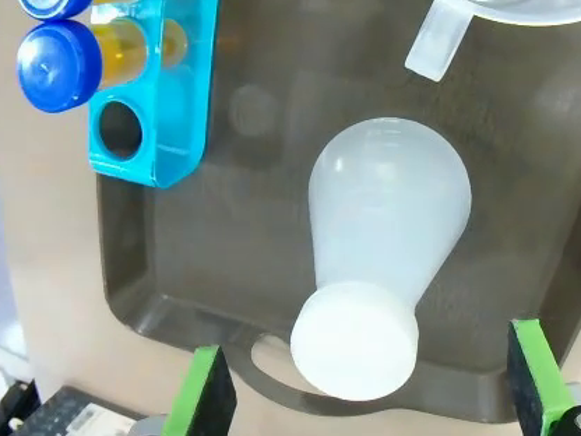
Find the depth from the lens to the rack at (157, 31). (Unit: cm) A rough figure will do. 21 cm or so.
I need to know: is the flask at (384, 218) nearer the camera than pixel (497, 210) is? Yes
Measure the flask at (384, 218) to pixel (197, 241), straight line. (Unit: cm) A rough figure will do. 16 cm
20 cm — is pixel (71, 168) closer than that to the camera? No
